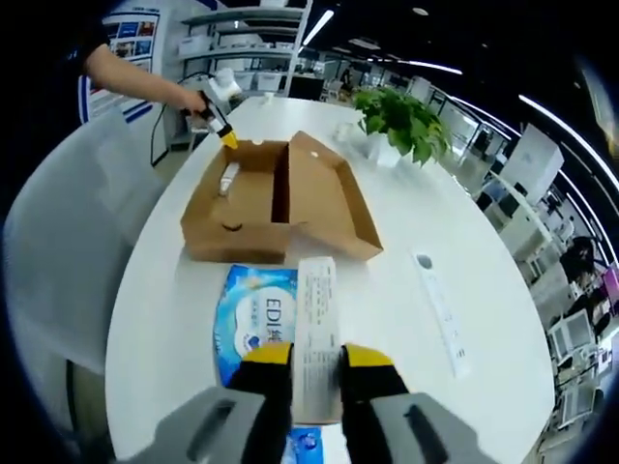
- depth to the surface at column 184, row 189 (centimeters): 39.1
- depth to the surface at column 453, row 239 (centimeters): 49.5
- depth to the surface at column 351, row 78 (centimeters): 449.5
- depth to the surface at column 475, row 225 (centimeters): 60.4
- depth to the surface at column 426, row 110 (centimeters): 46.9
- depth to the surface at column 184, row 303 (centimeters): 24.2
